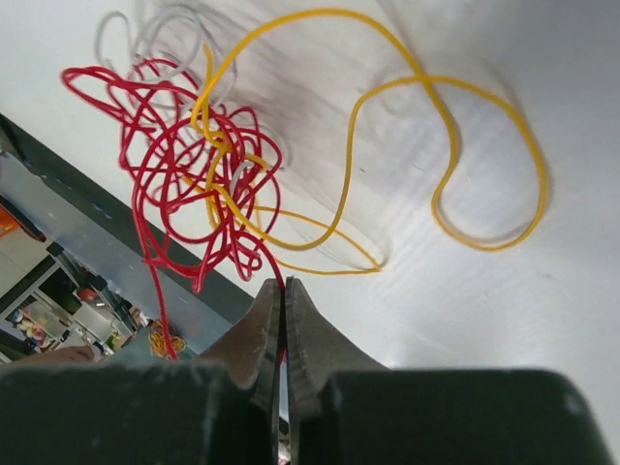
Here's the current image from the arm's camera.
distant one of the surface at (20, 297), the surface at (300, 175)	the surface at (20, 297)
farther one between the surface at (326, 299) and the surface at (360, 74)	the surface at (326, 299)
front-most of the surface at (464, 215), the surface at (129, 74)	the surface at (464, 215)
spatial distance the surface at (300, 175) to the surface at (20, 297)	2929 mm
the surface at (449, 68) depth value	124 mm
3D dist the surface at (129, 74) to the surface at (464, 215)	183 mm
